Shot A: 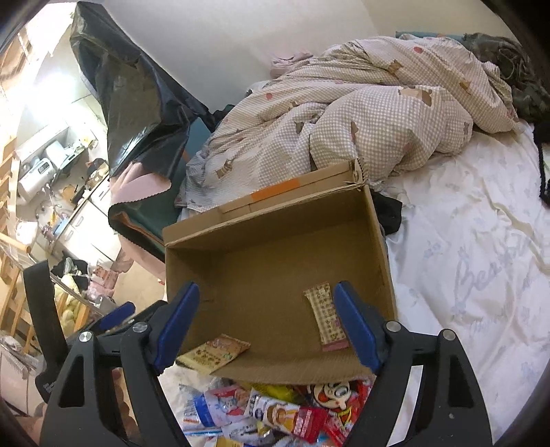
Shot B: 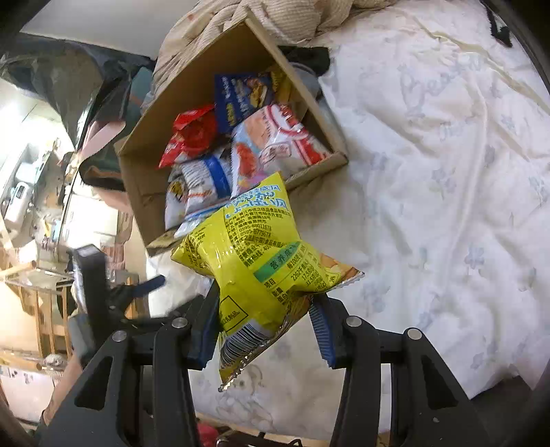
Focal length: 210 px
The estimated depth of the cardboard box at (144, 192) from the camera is 11.8 inches.
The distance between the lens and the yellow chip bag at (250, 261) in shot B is 3.4 inches.
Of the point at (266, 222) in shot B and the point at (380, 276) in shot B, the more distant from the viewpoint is the point at (380, 276) in shot B.
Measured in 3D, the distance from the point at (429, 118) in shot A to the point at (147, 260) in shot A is 34.0 inches.
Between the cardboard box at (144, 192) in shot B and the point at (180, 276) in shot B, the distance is 6.4 inches.
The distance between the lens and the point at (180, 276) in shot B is 14.0 inches.
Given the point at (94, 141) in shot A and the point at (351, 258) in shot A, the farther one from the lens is the point at (94, 141) in shot A.
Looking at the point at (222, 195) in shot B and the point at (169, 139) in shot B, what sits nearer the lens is the point at (222, 195) in shot B.
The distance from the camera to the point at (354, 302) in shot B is 7.2 inches.
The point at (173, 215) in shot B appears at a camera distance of 11.5 inches.
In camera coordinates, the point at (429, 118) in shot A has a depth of 9.8 inches.
